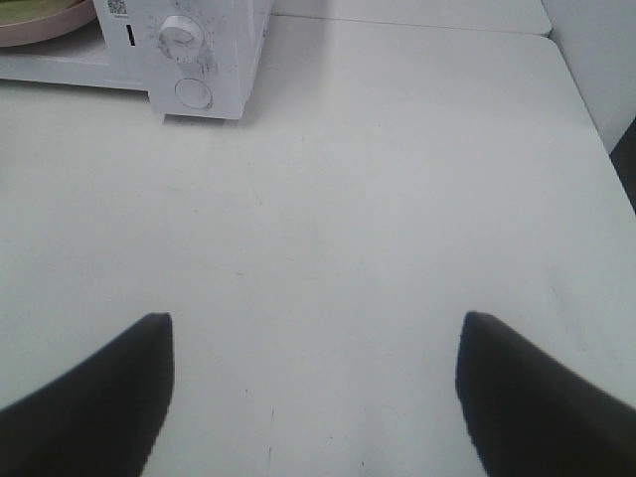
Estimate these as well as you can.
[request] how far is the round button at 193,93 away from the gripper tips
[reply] 423 mm, roughly.
